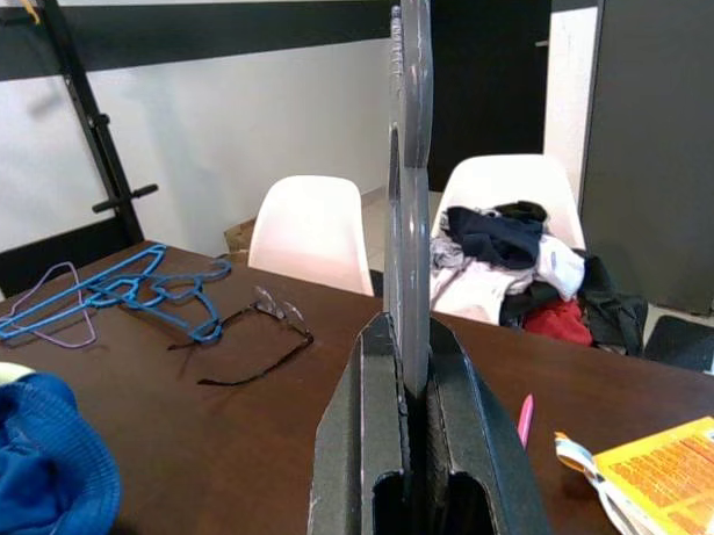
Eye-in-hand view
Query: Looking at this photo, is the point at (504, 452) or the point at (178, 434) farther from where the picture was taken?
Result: point at (178, 434)
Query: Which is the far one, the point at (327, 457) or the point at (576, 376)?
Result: point at (576, 376)
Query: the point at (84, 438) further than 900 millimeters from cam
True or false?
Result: False.
